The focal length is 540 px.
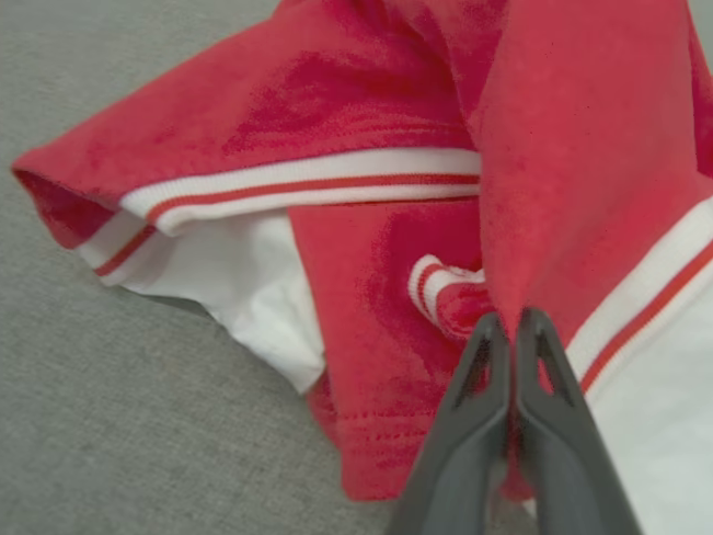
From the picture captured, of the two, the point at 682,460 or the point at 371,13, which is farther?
the point at 371,13

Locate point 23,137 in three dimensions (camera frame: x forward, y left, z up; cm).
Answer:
(27.7, 14.4, 5.7)

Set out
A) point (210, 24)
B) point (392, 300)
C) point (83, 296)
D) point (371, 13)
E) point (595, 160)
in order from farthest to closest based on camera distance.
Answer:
point (210, 24), point (83, 296), point (371, 13), point (392, 300), point (595, 160)

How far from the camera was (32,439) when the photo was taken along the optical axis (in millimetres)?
177

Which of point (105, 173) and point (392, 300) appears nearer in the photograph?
point (392, 300)

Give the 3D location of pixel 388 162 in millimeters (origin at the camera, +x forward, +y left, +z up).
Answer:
(165, -10, 31)

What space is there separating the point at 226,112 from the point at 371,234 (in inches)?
2.40

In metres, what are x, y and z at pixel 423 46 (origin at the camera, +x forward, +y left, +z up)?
(0.162, -0.020, 0.066)

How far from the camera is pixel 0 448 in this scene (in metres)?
0.177

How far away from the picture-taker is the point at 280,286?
0.525 ft

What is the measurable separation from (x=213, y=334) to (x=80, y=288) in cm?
5.4

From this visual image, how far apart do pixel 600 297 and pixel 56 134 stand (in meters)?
0.250

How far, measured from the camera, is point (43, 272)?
218 millimetres

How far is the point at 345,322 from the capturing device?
142 millimetres

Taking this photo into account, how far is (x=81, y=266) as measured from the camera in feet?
0.711

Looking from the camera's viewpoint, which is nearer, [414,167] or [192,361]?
[414,167]

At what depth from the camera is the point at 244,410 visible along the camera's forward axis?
17.0 cm

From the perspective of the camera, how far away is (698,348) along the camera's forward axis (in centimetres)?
13.5

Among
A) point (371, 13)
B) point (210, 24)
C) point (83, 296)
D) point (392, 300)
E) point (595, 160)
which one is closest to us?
point (595, 160)

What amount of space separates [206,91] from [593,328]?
13.7 centimetres

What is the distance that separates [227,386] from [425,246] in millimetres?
75

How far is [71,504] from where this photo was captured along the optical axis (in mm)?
162
